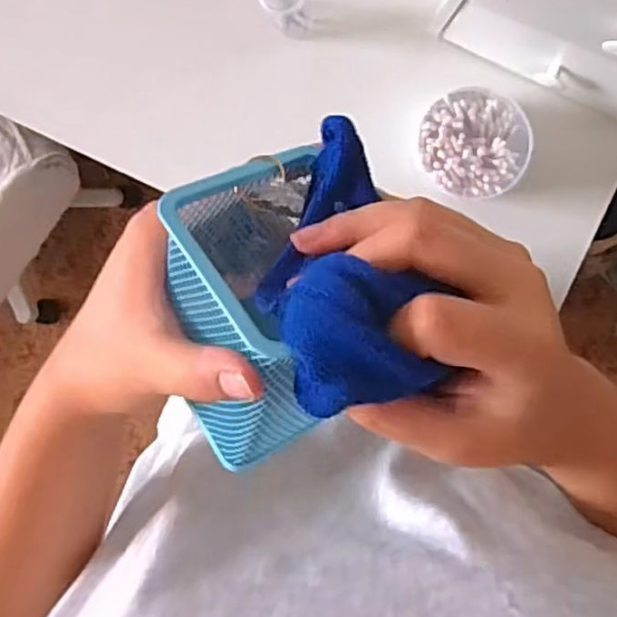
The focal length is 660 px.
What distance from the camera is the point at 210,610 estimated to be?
26.1cm

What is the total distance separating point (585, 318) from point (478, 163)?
1.05 m

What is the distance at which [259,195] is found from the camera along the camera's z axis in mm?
259

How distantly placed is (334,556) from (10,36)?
0.60m

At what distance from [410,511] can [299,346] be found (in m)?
0.12

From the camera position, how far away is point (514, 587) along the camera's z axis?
9.72 inches

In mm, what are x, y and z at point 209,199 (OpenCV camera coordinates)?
(-38, -43, 250)

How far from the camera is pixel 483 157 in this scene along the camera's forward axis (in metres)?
0.57

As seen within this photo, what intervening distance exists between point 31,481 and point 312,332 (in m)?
0.16

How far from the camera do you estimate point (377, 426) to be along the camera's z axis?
0.24 metres

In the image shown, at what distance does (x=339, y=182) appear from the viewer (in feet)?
0.81

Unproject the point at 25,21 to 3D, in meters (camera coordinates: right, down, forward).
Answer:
(-0.290, -0.296, 0.635)

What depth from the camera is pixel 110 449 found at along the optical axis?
0.33 m

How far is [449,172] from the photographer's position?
0.58 meters

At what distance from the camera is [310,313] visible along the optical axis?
0.678ft

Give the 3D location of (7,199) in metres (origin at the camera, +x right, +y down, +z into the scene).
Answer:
(-0.391, -0.147, 0.853)

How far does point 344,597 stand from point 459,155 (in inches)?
15.93

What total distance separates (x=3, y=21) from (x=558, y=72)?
21.51 inches
